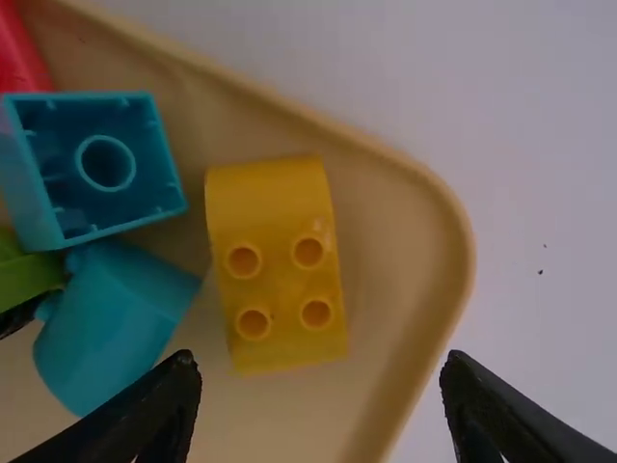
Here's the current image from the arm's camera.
Question: quick q: the surface at <261, 221> farther from cam than the surface at <392, 231>? Yes or no?
Answer: No.

Question: In terms of distance to the camera, which is greater: the teal rounded block at <117, 319> or the surface at <549, 254>? Use a full sentence.
Answer: Seen from the camera, of the teal rounded block at <117, 319> and the surface at <549, 254> the further one is the surface at <549, 254>.

Question: what is distance between the surface at <392, 231> and the surface at <267, 314>
Answer in cm. No need to be exact. Use a full sentence.
Answer: distance from the surface at <392, 231> to the surface at <267, 314> is roughly 5cm

Question: depth check: the surface at <496, 318> beyond the teal hollow block at <107, 169>? Yes or no?
Answer: Yes.

